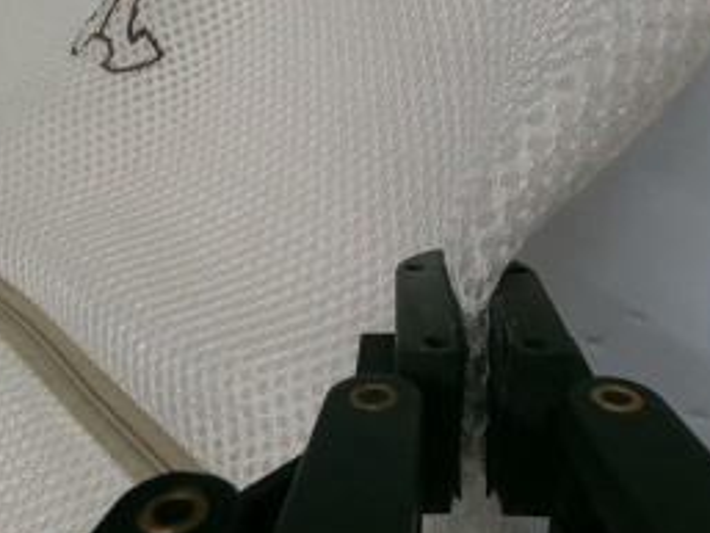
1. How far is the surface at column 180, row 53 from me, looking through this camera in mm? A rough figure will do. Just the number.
199
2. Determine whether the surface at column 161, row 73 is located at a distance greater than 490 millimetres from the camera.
No
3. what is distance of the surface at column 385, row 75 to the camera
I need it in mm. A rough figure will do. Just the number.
166
